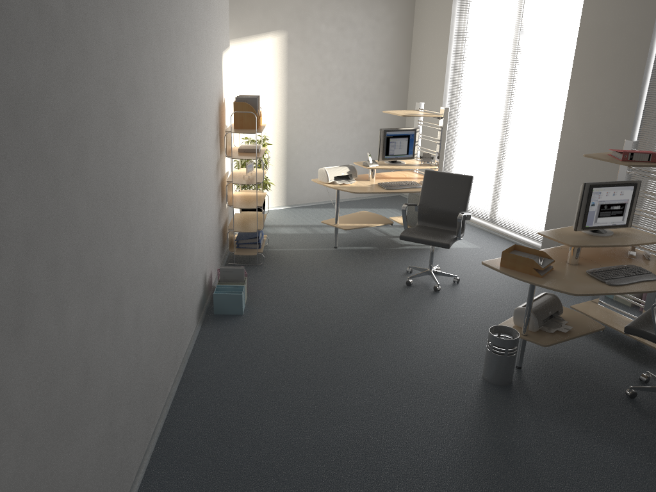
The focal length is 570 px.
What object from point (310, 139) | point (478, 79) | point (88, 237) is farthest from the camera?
point (310, 139)

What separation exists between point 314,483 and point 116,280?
150cm

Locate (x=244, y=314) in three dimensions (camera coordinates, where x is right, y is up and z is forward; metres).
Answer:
(-0.72, -0.59, 4.87)

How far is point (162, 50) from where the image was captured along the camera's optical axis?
3365mm

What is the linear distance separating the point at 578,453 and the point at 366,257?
327 centimetres

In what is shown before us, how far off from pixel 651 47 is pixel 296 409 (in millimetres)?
4498

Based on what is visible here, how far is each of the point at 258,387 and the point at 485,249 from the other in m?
3.71

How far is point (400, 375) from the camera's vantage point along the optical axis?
4.07 metres

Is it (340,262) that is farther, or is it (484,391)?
(340,262)

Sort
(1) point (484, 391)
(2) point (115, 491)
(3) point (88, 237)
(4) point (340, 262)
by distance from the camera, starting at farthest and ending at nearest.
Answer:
(4) point (340, 262) → (1) point (484, 391) → (2) point (115, 491) → (3) point (88, 237)

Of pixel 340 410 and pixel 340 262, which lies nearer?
pixel 340 410

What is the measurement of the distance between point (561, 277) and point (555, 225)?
2565 mm

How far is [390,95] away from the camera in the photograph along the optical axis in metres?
8.22

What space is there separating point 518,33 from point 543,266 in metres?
3.82

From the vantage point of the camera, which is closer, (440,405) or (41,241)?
(41,241)

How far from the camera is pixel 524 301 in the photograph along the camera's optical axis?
5316mm

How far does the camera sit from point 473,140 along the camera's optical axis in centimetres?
739

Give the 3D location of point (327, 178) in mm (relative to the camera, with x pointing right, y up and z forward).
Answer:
(-4, 748, 6284)

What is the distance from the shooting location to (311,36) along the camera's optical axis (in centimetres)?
737

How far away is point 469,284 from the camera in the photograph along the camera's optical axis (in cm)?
566

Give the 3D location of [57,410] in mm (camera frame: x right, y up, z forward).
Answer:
(-972, -594, 2046)

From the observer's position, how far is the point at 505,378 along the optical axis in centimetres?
397

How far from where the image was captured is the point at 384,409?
3683mm
